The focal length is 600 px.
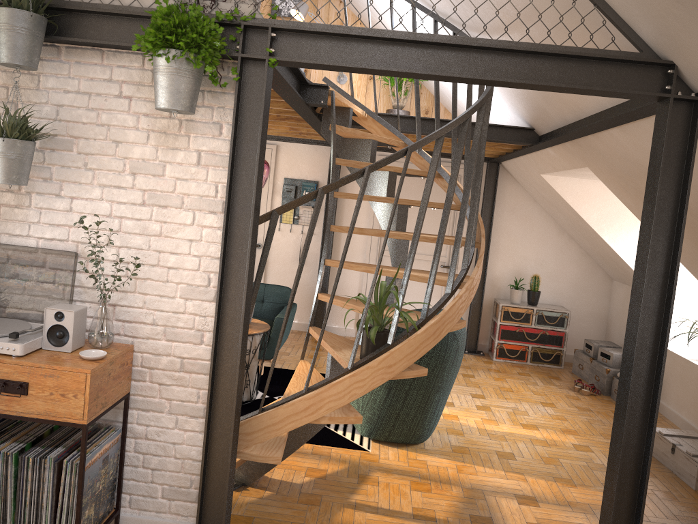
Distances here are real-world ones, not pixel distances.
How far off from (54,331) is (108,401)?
389 millimetres

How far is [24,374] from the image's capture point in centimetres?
249

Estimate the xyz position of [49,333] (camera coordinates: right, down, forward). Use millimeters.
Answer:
(-1329, 433, 2678)

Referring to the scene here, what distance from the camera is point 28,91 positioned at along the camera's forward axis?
2882 mm

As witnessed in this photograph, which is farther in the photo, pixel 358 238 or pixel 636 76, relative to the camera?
pixel 358 238

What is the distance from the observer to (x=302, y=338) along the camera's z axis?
728 centimetres

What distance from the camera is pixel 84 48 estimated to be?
2.85m

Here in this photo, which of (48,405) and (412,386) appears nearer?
(48,405)

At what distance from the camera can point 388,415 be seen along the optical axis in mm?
4326

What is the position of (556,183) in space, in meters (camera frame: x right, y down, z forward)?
(2.12, -0.54, 6.16)

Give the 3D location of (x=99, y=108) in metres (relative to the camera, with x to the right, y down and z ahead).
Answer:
(-1.18, -0.60, 2.87)

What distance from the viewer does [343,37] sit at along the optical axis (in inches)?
108

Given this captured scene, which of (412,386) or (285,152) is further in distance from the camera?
(285,152)

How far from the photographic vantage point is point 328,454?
4.15m

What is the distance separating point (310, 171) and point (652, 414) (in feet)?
17.8

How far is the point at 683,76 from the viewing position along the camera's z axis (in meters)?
2.64

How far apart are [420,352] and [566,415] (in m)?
2.96

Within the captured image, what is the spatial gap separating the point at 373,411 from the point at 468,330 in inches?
131

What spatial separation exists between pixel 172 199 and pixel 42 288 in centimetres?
77

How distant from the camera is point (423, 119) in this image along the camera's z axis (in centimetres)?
516

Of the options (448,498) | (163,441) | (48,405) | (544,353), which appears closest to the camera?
(48,405)

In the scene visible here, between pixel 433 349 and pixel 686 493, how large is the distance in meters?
1.97

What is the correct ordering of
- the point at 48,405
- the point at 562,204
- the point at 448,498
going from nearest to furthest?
the point at 48,405, the point at 448,498, the point at 562,204
